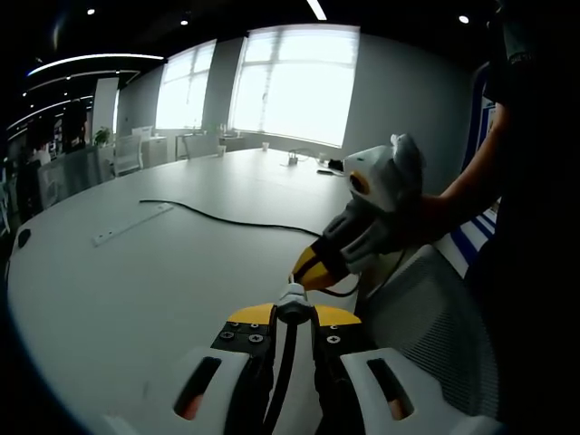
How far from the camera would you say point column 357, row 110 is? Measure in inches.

80.4 inches

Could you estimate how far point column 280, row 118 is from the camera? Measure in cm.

255.7 centimeters

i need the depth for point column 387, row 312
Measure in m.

0.269 meters

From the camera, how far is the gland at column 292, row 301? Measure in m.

0.116 meters

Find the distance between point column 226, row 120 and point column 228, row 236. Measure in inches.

122.1 inches

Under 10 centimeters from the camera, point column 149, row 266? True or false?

False

